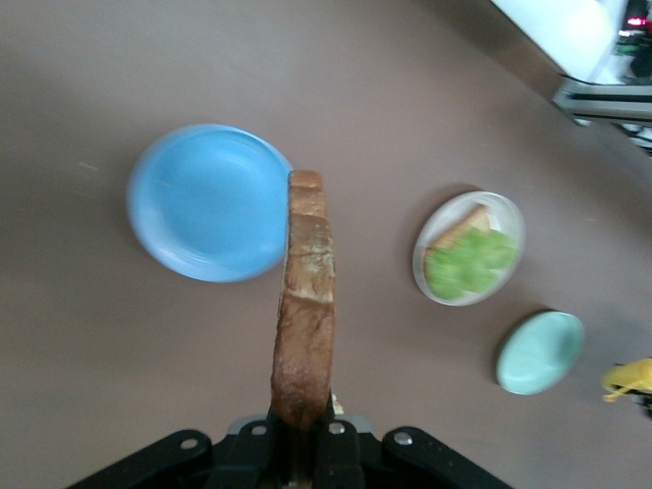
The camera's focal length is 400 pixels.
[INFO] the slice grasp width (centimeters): 1.8
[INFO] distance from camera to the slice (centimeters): 13.1
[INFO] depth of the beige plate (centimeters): 62.9
